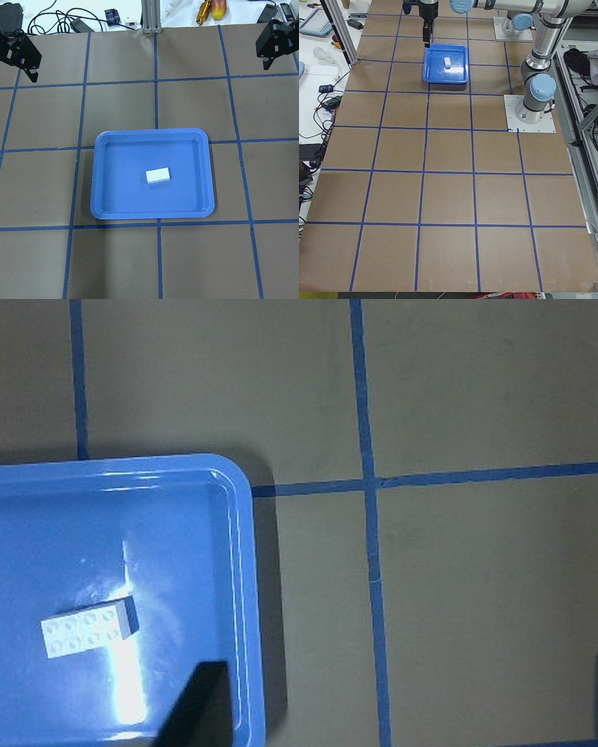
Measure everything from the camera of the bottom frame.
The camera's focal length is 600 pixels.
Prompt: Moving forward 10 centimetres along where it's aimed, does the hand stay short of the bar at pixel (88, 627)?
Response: yep

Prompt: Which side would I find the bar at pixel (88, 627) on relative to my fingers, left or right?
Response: left

